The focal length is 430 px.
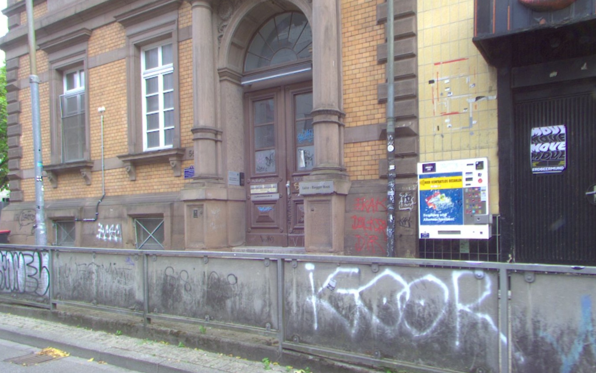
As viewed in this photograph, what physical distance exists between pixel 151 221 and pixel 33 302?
3.07 metres

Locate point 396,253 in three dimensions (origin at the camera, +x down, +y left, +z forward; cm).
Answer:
(95, -146, 629)

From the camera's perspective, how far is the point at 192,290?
4911 millimetres

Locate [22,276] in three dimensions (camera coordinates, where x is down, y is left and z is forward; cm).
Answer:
(136, 429, 692)

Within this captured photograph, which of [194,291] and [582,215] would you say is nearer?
[194,291]

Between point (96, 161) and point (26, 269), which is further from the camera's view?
point (96, 161)

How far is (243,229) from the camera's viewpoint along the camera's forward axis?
28.6ft

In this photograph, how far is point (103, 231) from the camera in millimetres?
10036

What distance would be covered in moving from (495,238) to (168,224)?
6181 mm

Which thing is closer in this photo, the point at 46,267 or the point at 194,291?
the point at 194,291

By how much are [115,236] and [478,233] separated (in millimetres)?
7684

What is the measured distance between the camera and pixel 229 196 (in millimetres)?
8417

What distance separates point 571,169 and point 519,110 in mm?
1031

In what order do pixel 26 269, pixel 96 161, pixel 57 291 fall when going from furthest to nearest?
pixel 96 161, pixel 26 269, pixel 57 291

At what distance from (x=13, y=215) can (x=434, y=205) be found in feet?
37.9

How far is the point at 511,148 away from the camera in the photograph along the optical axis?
19.0ft

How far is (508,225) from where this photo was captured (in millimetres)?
5778

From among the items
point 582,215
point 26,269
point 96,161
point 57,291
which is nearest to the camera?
point 582,215

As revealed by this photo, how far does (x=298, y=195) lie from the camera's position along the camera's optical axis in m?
8.16

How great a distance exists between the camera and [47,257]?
6564 mm

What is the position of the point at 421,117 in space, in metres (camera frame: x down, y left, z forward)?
(-0.99, -1.87, 6.50)

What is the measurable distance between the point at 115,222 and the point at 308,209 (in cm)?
524

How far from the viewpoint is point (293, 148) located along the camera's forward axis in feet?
27.3
